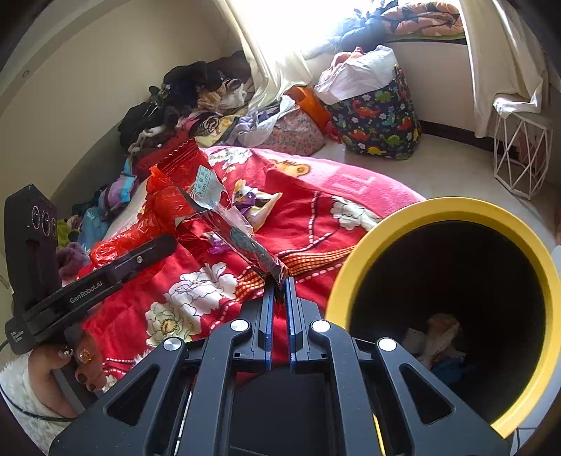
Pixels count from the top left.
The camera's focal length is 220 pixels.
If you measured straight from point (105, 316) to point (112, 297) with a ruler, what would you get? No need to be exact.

51 mm

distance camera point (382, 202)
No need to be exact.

287 mm

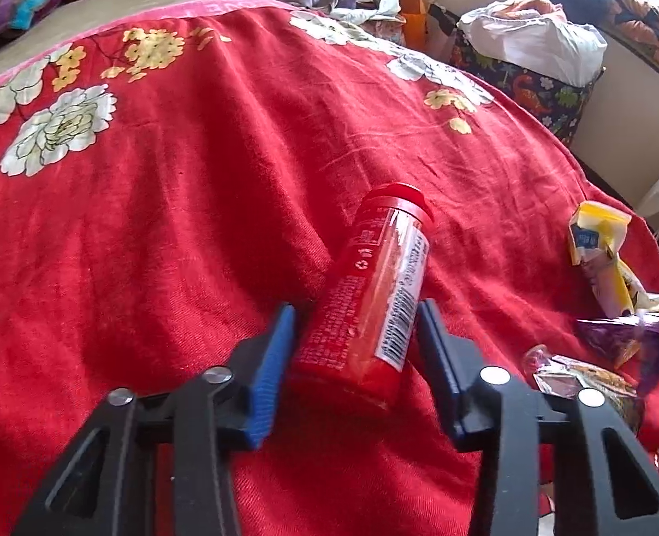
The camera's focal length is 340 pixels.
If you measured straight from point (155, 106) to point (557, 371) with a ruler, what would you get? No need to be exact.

289 mm

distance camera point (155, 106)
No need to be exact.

201 mm

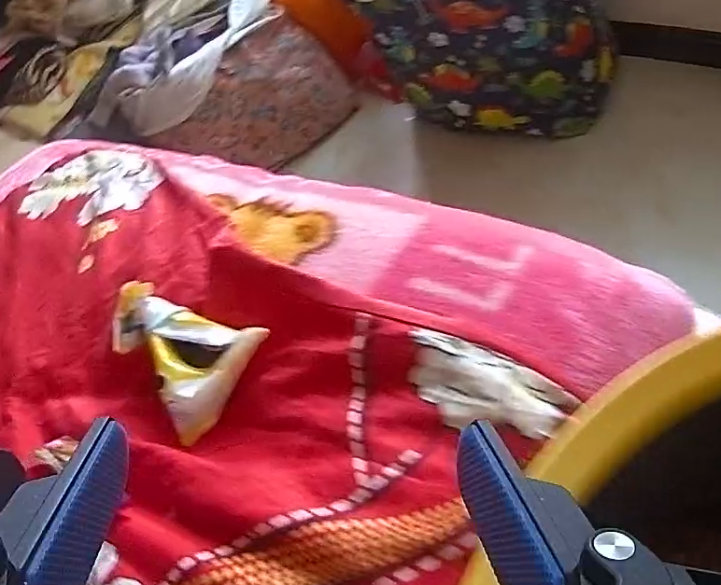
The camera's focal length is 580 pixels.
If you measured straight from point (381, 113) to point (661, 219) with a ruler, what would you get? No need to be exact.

811 mm

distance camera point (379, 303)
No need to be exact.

291 mm

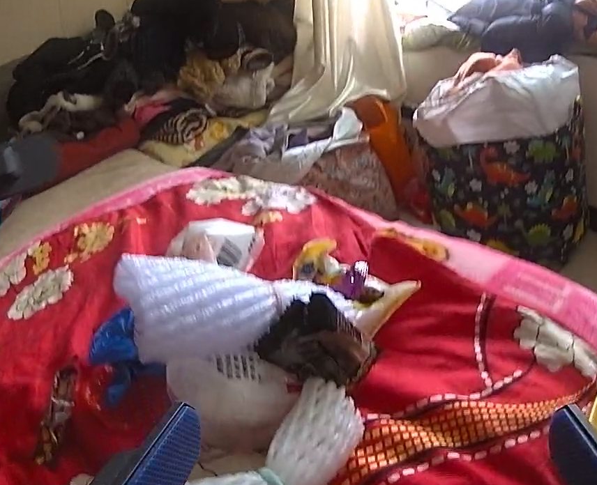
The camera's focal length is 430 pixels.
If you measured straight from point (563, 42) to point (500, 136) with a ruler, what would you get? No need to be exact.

519 mm

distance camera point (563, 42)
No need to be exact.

1107 mm

